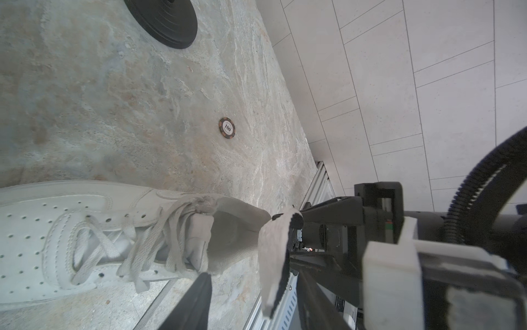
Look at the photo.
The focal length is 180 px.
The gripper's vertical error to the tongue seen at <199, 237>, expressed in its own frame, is 0.9 in down.
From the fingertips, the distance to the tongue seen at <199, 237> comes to 2.8 in.
